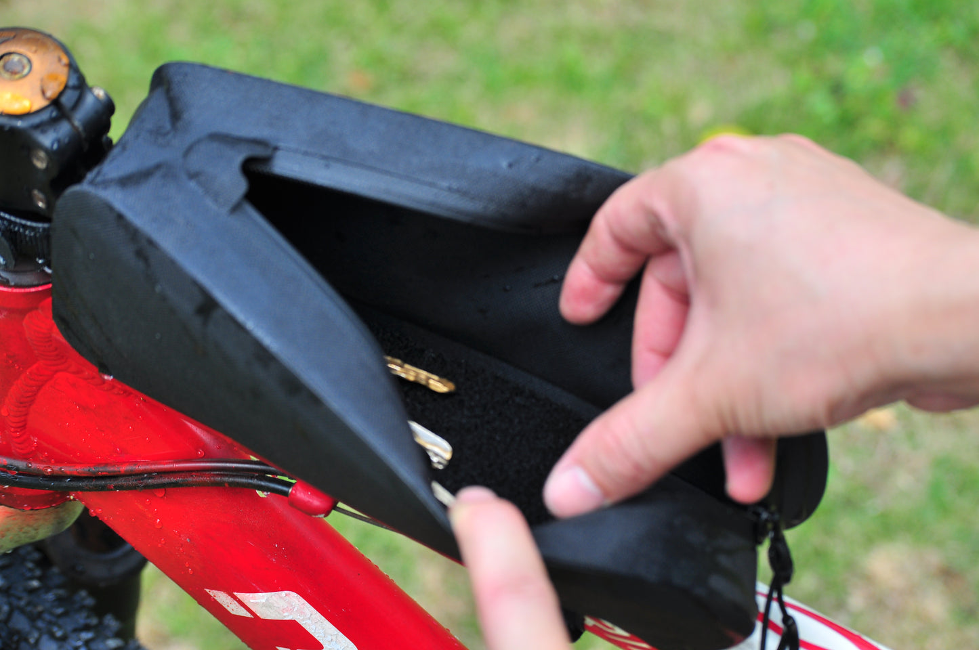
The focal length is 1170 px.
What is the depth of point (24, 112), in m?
0.36
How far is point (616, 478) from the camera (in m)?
0.33
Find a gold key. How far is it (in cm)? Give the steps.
Pixel: (419, 376)
Opposite edges: (384, 357), (454, 390)
Size in pixels = sqrt((454 - 384)^2 + (390 - 357)^2) = 77 px
Real size: about 2.8 cm
Depth = focal length * real size / size in pixels = 1170 * 2.8 / 77 = 42.5 cm
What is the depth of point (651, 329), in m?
0.38
